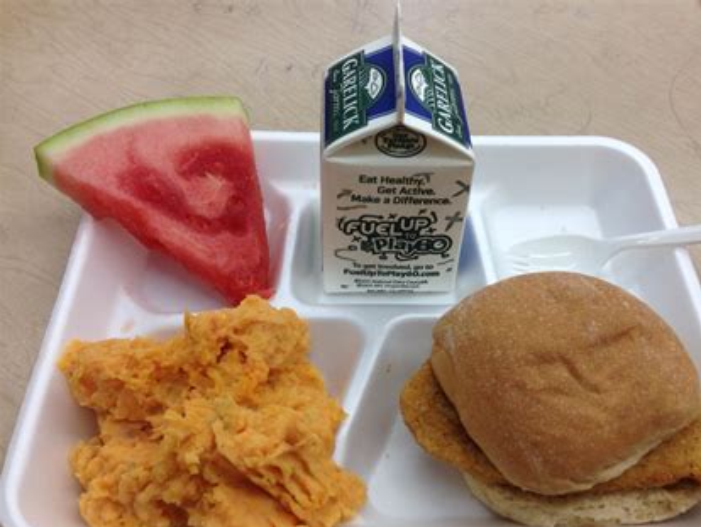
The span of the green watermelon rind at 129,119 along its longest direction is 8.8 cm.
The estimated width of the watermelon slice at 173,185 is 9.4 cm.
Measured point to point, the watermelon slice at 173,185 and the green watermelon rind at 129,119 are 3.6 cm apart.
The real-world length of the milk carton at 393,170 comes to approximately 10.1 cm.
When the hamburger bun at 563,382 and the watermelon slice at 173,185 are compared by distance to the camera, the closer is the hamburger bun.
